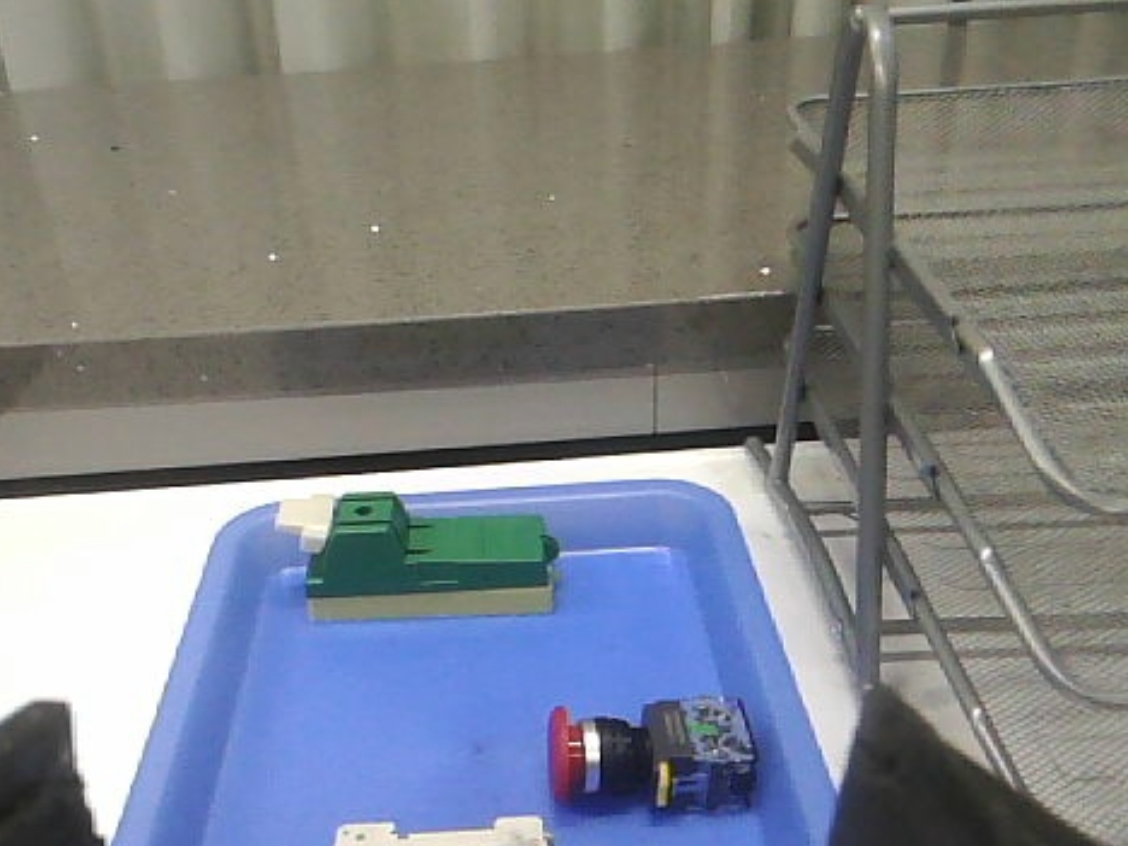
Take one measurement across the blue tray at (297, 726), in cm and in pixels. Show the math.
Physical size ≈ 25.6 cm
Opposite edges: (129, 804), (825, 772)
Size in pixels = sqrt((825 - 129)^2 + (804 - 772)^2) = 697 px
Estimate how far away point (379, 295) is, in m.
0.676
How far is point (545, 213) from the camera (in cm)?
77.2
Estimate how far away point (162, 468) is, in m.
0.698
